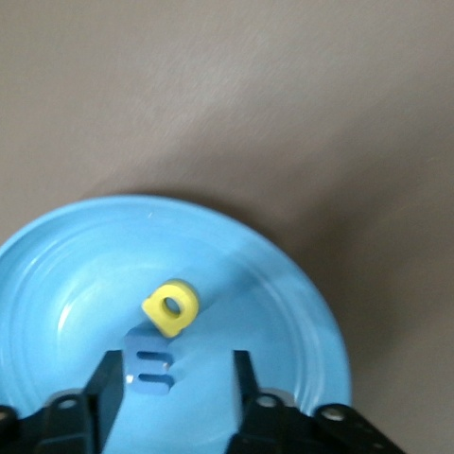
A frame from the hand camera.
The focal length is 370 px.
do i go right to grab the round medium-blue shallow plate at [36, 274]? Write 1 for yes and 0 for no.

0

In its own camera frame, must the tool tip rise or drop to point straight at the round medium-blue shallow plate at [36, 274]?

up

How far ahead of your fingertips is the round medium-blue shallow plate at [36, 274], counting only the way the gripper faces (cm)?

~3.0 centimeters

